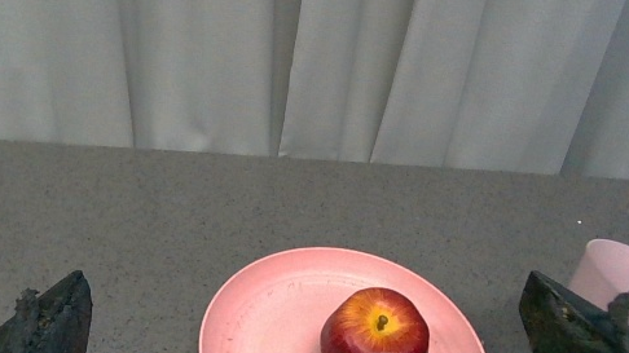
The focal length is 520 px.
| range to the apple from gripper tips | 28.3 centimetres |
